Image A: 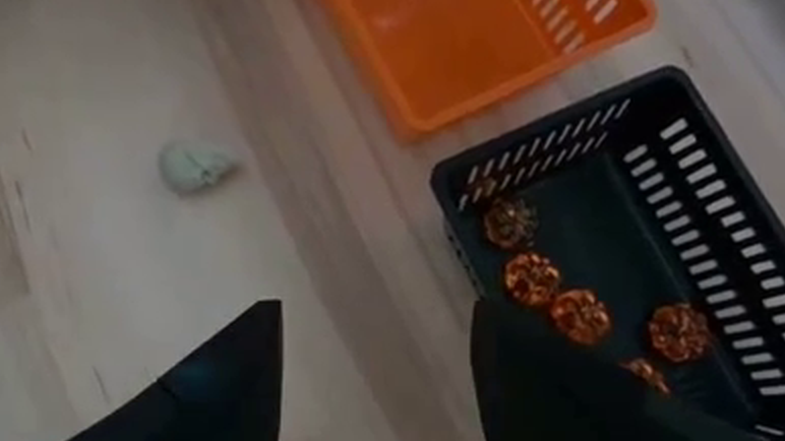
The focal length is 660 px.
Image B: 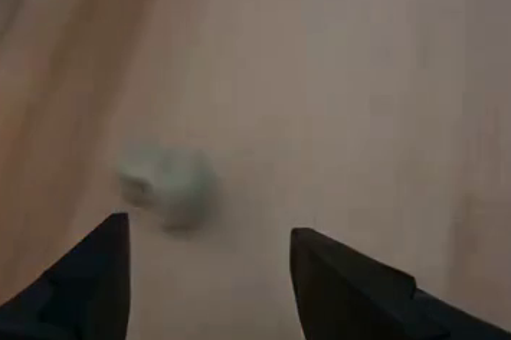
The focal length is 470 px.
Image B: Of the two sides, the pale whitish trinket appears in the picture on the left.
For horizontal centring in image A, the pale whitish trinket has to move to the right.
